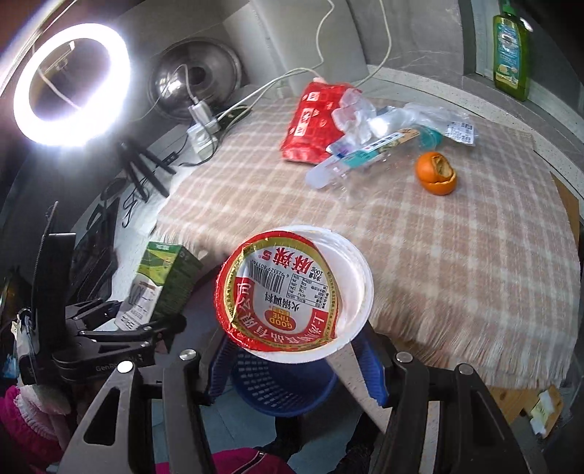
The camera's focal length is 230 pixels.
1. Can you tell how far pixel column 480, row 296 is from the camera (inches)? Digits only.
5.6
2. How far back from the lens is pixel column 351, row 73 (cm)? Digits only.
48.6
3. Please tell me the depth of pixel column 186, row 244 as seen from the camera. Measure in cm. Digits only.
29.1
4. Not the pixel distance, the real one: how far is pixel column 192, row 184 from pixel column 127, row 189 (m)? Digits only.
0.377
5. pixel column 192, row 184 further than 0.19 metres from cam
yes
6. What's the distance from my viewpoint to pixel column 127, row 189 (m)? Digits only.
0.542
